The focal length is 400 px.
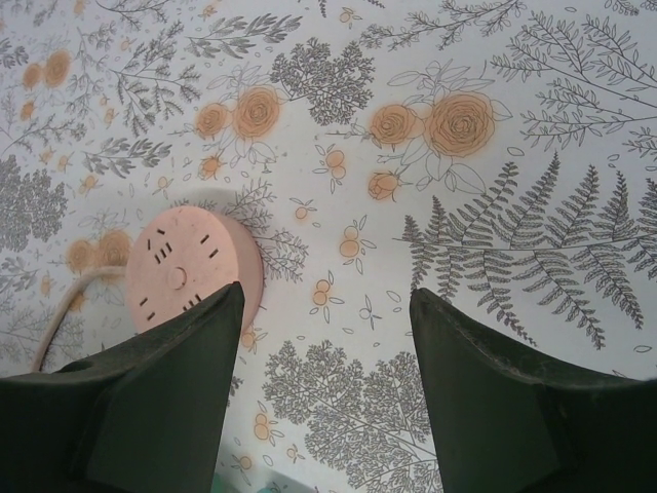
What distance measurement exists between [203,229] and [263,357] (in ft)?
0.310

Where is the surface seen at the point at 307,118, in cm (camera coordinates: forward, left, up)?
(28.1, 1.6, 8.8)

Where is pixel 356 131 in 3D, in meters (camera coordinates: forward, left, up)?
(0.265, -0.017, 0.074)

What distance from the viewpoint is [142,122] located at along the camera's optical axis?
1.140 feet

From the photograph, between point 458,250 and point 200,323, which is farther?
point 458,250

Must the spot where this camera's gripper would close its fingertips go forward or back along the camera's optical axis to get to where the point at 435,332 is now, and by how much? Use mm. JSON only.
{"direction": "back", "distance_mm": 34}

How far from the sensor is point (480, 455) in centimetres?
8.1

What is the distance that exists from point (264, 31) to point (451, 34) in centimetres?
14.2

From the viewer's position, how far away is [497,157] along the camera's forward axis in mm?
228

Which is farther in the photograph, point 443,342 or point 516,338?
point 516,338

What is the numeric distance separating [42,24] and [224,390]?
1.630 feet

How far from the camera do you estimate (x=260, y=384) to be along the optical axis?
0.269 m

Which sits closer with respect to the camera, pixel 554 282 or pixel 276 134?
pixel 554 282

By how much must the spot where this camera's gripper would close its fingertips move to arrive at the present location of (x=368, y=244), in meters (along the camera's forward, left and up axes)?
(0.102, -0.025, 0.019)

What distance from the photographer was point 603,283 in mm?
200

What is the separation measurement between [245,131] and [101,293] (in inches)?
7.31

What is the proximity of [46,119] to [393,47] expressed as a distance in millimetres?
358

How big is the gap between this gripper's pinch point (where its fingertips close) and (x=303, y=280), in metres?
0.118

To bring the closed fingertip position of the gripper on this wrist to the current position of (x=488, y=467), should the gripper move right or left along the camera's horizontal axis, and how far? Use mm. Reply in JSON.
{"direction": "right", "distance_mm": 32}

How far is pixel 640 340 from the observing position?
0.191m

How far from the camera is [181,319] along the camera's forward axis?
107 millimetres

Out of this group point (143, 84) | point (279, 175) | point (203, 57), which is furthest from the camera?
point (143, 84)

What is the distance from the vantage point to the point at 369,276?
24.8cm

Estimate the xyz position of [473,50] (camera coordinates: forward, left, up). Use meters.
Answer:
(0.241, -0.086, 0.117)

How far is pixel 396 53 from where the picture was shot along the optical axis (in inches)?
10.26

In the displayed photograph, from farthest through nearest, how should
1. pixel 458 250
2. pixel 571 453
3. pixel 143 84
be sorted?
pixel 143 84
pixel 458 250
pixel 571 453

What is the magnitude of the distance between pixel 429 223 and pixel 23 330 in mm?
385
